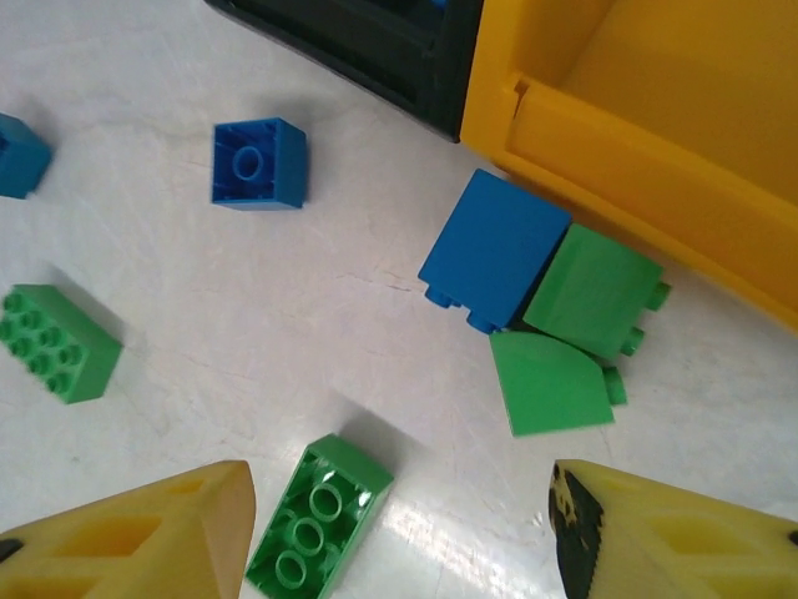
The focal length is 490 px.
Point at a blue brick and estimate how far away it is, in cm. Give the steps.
Location: (26, 155)
Endpoints: (26, 125), (26, 196)
Apparent span = 196 - 125 = 71 px
Real span ≈ 3.8 cm
Depth = focal length · real span / apparent span = 490 · 3.8 / 71 = 26.2 cm
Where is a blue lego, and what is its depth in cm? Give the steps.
Location: (494, 248)
Endpoints: (463, 305), (526, 192)
Apparent span = √((526 - 463)² + (305 - 192)²) = 129 px
Real span ≈ 3.8 cm
Depth = focal length · real span / apparent span = 490 · 3.8 / 129 = 14.4 cm
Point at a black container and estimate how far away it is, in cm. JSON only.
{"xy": [405, 49], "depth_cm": 14.2}
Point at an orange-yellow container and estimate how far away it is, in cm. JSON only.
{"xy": [646, 111], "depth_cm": 15.6}
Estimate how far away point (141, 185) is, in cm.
24.0
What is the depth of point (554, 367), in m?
0.140
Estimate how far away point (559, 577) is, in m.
0.170
